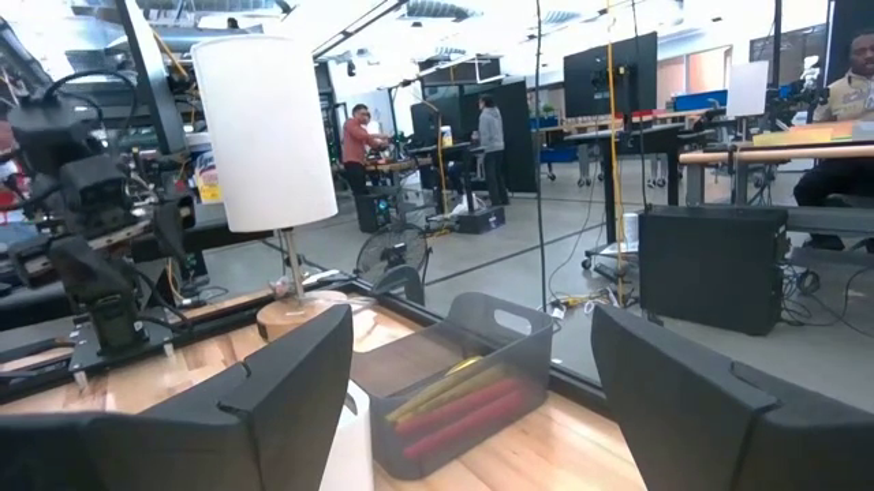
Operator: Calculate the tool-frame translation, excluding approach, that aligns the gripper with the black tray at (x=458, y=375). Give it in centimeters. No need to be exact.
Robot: Move the gripper 1 cm right and 17 cm down.
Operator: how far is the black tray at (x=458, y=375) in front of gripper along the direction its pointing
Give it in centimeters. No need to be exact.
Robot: Around 20 cm to go.
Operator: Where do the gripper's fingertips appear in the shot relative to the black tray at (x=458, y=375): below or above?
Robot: The gripper's fingertips appear above the black tray at (x=458, y=375) in the shot.
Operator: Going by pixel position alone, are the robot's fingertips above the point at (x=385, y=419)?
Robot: Yes.
